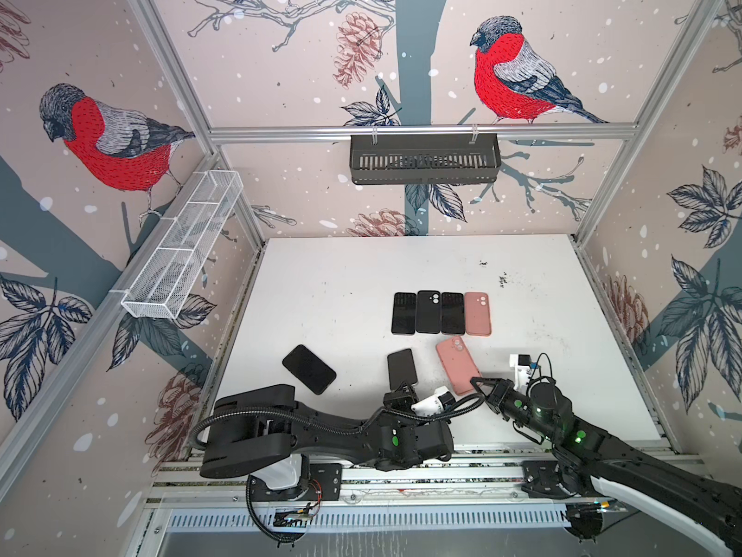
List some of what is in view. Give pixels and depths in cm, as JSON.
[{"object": "black bare phone", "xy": [452, 303], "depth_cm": 106.4}]
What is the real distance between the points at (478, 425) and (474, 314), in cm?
32.9
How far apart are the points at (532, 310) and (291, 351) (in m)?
0.750
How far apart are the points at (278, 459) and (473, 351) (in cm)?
63.5
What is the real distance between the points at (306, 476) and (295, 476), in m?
0.052
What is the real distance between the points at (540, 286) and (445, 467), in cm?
63.0
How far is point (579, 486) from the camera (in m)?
0.651
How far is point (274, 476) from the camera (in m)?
0.575
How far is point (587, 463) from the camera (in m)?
0.605
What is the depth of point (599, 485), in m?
0.612
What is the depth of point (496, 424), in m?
0.826
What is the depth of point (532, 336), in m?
0.993
